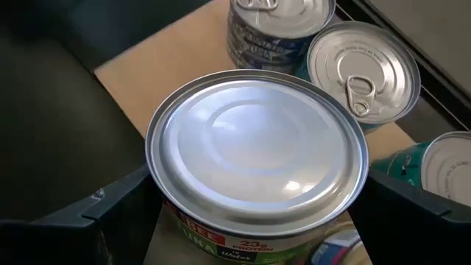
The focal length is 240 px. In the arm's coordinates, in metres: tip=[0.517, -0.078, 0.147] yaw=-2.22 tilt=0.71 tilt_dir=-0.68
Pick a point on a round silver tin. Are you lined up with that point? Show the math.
Round silver tin: pixel (256, 150)
Spot straight below the gripper: (257, 173)
Error right in the picture ≈ -0.004 m
Error up in the picture ≈ 0.005 m
Picture right, in the arm's axes = (cos(yaw), sin(yaw)) = (cos(-2.22), sin(-2.22)) = (-0.605, -0.797)
Picture up, in the arm's axes = (-sin(yaw), cos(yaw)) = (0.797, -0.605)
Move = error right × picture right + error up × picture up = -0.004 × (-0.605, -0.797) + 0.005 × (0.797, -0.605) = (0.006, 0.000) m
New position = tip + move = (0.517, -0.078) + (0.006, 0.000) = (0.523, -0.078) m
Length of the move = √(0.006² + 0.000²) = 0.006 m
Lined up (within 0.02 m)? 0.006 < 0.02, so yes
